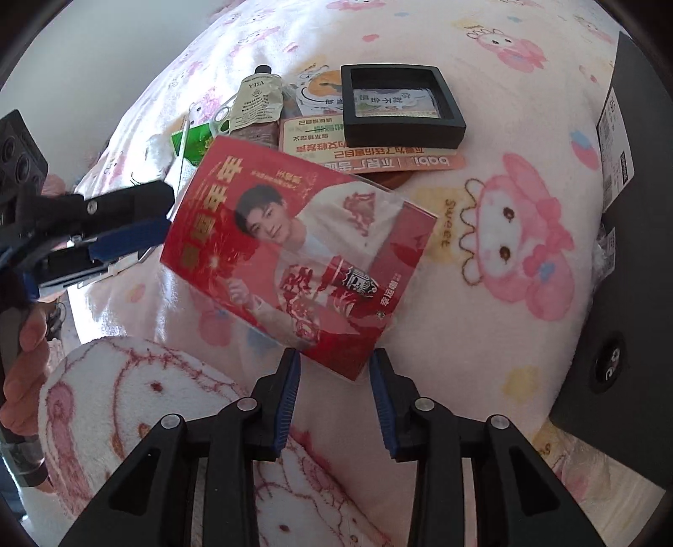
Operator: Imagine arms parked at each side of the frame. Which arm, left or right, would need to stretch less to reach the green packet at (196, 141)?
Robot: left
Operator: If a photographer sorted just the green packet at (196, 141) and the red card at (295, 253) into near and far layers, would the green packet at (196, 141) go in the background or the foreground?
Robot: the background
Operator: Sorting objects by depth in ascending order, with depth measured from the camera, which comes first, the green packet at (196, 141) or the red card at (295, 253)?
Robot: the red card
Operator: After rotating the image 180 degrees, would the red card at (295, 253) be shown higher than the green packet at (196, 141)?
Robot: yes
